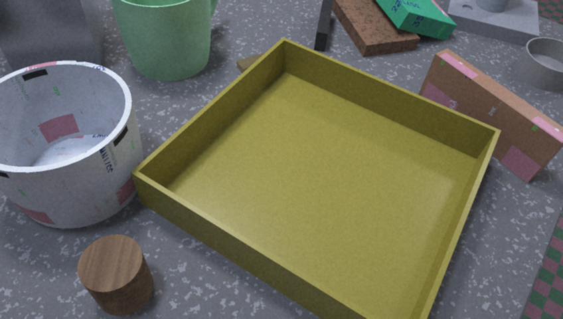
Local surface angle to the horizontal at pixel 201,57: 83 degrees
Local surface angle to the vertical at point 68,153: 90 degrees
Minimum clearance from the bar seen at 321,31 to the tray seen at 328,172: 51 millimetres
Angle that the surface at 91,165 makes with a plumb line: 1 degree
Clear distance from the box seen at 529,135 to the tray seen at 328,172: 14 millimetres
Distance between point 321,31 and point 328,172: 176 millimetres
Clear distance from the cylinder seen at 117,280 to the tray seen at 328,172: 37 millimetres
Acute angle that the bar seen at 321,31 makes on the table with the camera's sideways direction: 81 degrees
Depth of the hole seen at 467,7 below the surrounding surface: 3 millimetres
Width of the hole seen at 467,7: 13 millimetres
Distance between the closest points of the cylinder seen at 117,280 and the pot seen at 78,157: 36 millimetres
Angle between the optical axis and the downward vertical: 39 degrees
